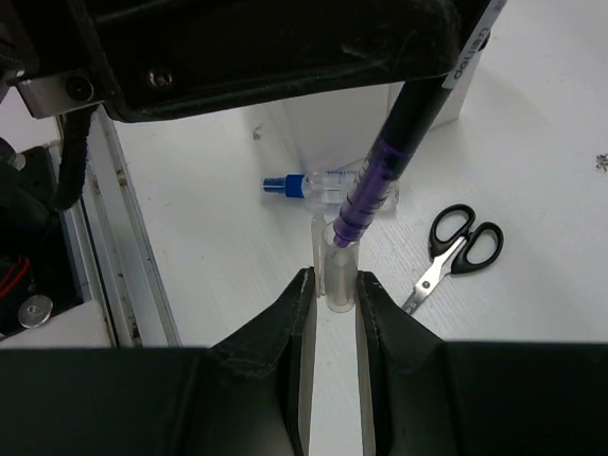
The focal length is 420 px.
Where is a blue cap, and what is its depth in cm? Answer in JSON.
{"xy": [289, 186], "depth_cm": 39.3}
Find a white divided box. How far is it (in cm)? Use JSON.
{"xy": [329, 129], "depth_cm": 36.1}
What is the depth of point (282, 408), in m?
0.064
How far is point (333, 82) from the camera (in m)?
0.085
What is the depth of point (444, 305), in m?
0.357
